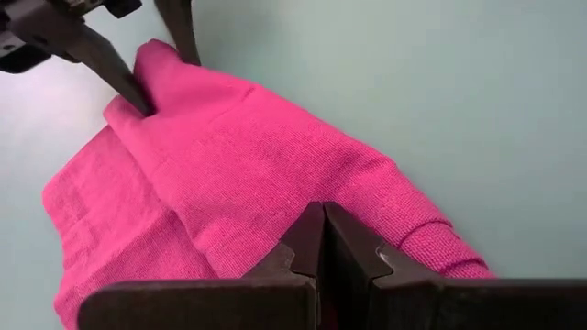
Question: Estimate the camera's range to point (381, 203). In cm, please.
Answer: It's 11 cm away.

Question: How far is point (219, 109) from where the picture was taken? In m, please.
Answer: The camera is 0.15 m from point (219, 109).

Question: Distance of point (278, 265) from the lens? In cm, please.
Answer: It's roughly 6 cm from the lens.

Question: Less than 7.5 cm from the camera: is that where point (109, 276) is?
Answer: No.

